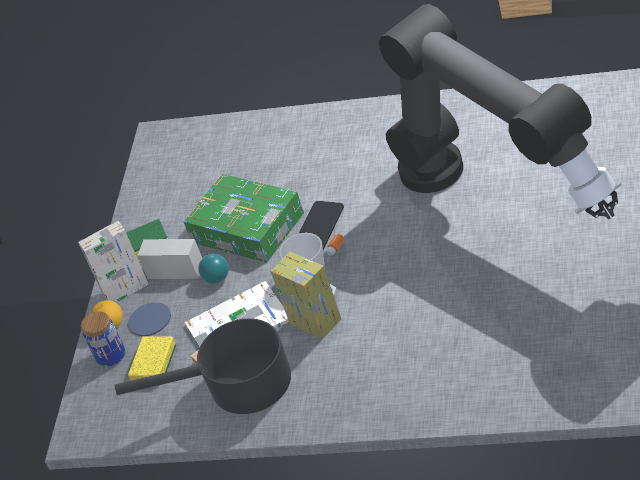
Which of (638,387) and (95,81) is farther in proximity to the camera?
(95,81)

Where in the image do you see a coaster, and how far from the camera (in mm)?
(149, 319), 3655 mm

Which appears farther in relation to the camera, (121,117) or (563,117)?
(121,117)

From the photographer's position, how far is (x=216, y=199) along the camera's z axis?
378.1 cm

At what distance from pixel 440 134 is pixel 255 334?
1.940ft

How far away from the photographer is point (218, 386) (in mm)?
3364

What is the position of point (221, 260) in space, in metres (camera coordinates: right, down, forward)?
(-0.207, 0.043, 3.657)

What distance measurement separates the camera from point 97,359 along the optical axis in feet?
11.733

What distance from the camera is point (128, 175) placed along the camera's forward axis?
4016 millimetres

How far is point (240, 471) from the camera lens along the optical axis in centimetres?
415.8

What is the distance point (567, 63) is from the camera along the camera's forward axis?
4.938m

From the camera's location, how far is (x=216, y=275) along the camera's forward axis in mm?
3649

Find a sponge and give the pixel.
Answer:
(152, 357)

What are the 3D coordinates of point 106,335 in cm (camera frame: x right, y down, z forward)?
(-43.3, 19.4, 352.9)

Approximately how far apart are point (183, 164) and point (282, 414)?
0.834m

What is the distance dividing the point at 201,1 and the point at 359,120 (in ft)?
5.774

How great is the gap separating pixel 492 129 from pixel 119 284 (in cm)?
88.5

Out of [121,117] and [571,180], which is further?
[121,117]

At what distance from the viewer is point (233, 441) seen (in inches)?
132.52
